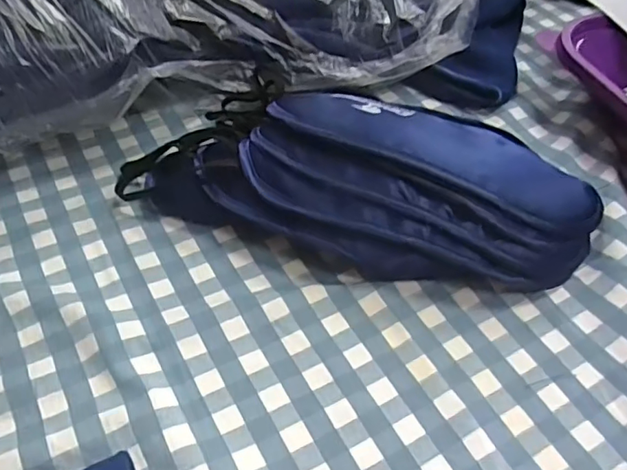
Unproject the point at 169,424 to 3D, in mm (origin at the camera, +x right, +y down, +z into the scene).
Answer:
(-56, 74, 214)

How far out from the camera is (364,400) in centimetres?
22.6

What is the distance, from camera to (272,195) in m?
0.26

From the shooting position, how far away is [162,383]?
227mm

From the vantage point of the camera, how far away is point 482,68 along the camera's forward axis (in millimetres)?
365

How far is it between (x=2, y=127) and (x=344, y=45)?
0.20m

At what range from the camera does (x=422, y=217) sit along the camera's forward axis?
0.24 meters

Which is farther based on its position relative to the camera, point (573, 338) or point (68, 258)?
point (68, 258)

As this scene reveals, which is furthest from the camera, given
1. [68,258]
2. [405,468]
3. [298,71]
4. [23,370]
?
[298,71]

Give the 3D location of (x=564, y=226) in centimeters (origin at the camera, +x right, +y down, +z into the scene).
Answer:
(11.5, -0.4, 25.4)

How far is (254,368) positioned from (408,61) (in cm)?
21.5

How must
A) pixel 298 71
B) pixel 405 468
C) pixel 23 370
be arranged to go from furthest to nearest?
1. pixel 298 71
2. pixel 23 370
3. pixel 405 468

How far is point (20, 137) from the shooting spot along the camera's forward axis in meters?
0.29

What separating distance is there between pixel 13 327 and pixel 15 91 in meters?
0.11

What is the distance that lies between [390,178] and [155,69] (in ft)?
0.47

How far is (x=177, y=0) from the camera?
0.30m

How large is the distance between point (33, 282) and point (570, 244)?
9.85 inches

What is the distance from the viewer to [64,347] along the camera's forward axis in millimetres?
239

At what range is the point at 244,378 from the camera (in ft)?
0.76

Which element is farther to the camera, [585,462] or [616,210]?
[616,210]

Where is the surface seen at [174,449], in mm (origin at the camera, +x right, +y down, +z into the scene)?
(-52, 80, 207)

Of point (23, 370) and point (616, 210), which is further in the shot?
point (616, 210)

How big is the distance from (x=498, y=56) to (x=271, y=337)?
0.849ft
